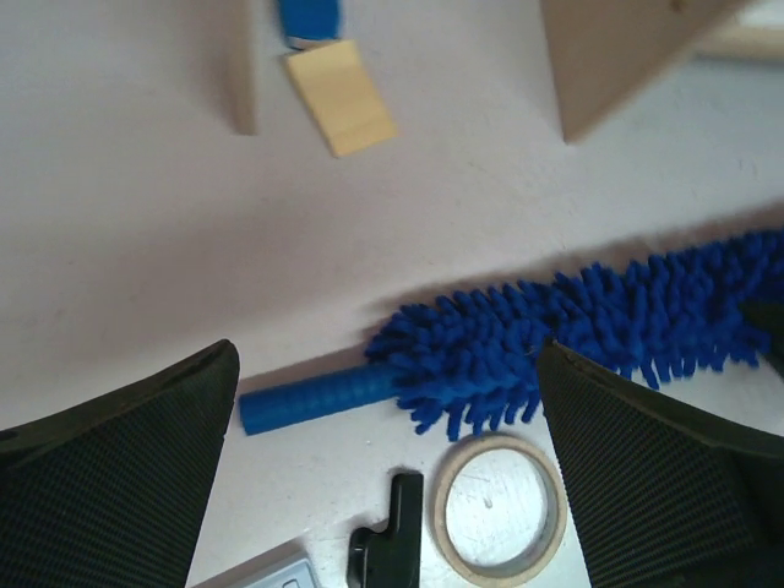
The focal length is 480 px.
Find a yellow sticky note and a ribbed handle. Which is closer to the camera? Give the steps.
Yellow sticky note: at (333, 82), depth ≈ 33.4 cm
Ribbed handle: at (271, 409), depth ≈ 27.2 cm
Depths: 27.2 < 33.4
Closer: ribbed handle
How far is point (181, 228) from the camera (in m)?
0.30
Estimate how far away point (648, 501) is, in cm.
8.7
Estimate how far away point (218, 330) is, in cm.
29.3
